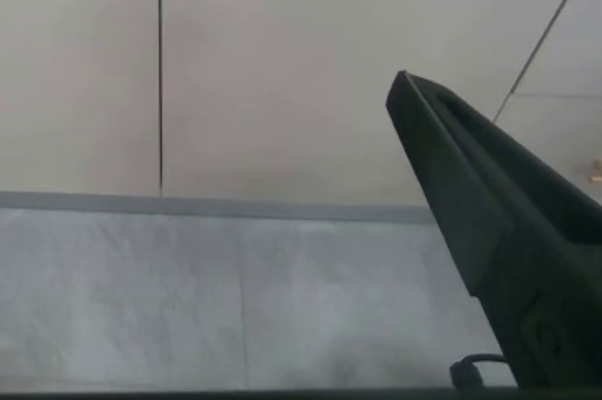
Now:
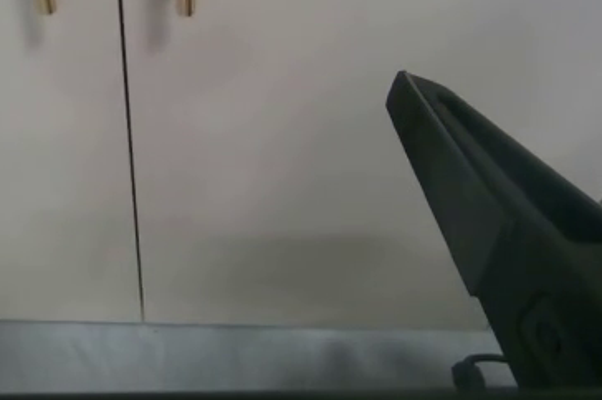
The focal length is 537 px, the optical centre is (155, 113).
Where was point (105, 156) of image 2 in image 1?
[142, 16]
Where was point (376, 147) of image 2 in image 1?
[338, 14]
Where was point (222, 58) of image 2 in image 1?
out of view
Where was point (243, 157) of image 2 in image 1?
[242, 20]
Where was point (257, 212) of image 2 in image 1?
[252, 73]
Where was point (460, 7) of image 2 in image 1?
out of view
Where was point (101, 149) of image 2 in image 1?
[140, 10]
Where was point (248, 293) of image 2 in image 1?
[246, 160]
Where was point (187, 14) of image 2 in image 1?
out of view
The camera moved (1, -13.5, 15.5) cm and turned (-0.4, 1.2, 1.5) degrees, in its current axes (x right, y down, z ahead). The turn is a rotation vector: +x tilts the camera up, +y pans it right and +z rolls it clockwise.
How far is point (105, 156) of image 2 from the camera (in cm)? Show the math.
In image 1: (142, 16)
Lens distortion: small
With the camera's turn undone = (142, 16) rotated by (0.4, -1.2, -1.5) degrees = (128, 13)
Parallax in y = 13 - 156 = -143 px
Pixels from centre = 13 - 113 = -100 px
Depth = (focal length * move down - pixels from centre * move ahead) / parallax = (537 * (-13.5) - (-100) * 15.5) / (-143) = (-7249.5 - (-1550)) / (-143) = -5699.5 / (-143) = 39.9 cm
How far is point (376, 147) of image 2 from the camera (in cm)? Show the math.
In image 1: (338, 14)
Lens distortion: small
With the camera's turn undone = (338, 14) rotated by (0.4, -1.2, -1.5) degrees = (323, 6)
Parallax in y = 6 - 147 = -141 px
Pixels from centre = 6 - 113 = -107 px
Depth = (focal length * move down - pixels from centre * move ahead) / parallax = (537 * (-13.5) - (-107) * 15.5) / (-141) = (-7249.5 - (-1658.5)) / (-141) = -5591 / (-141) = 39.7 cm
